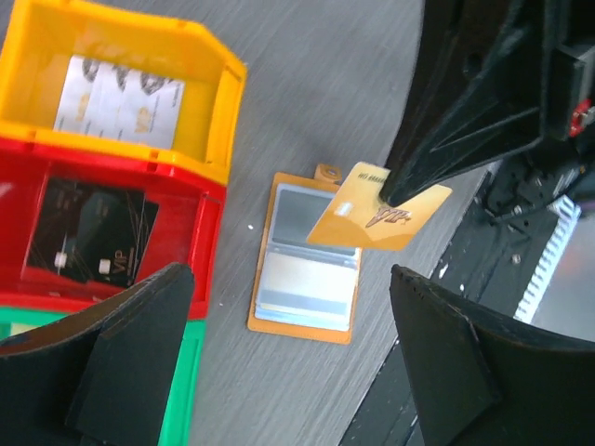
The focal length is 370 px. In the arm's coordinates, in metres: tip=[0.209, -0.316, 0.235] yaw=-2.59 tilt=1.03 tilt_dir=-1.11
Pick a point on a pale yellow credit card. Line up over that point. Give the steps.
Pale yellow credit card: at (356, 220)
Spot straight below the gripper: (259, 274)
Gap right in the image ≈ 0.043 m
Gap up in the image ≈ 0.029 m
Image right, in the arm's axes = (cos(yaw), sin(yaw)) = (cos(-2.59), sin(-2.59)) = (-0.852, -0.524)
Image up, in the arm's axes = (-sin(yaw), cos(yaw)) = (0.524, -0.852)
Move = gap right · image right + gap up · image up = 0.043 · (-0.852, -0.524) + 0.029 · (0.524, -0.852) = (-0.021, -0.047) m
Target = tip + move = (0.209, -0.316) + (-0.021, -0.047) = (0.188, -0.363) m
Length of the move = √((-0.021)² + (-0.047)²) = 0.051 m
Lined up before the move (within 0.02 m)? 0.051 ≥ 0.02, so no
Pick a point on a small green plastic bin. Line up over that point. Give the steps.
Small green plastic bin: at (15, 320)
Spot straight below the gripper: (259, 274)
Gap right in the image ≈ -0.174 m
Gap up in the image ≈ -0.033 m
Image right, in the arm's axes = (cos(yaw), sin(yaw)) = (cos(-2.59), sin(-2.59)) = (-0.852, -0.524)
Image up, in the arm's axes = (-sin(yaw), cos(yaw)) = (0.524, -0.852)
Move = gap right · image right + gap up · image up = -0.174 · (-0.852, -0.524) + (-0.033) · (0.524, -0.852) = (0.131, 0.119) m
Target = tip + move = (0.209, -0.316) + (0.131, 0.119) = (0.340, -0.197) m
Length of the move = √(0.131² + 0.119²) = 0.177 m
Lined up before the move (within 0.02 m)? 0.177 ≥ 0.02, so no
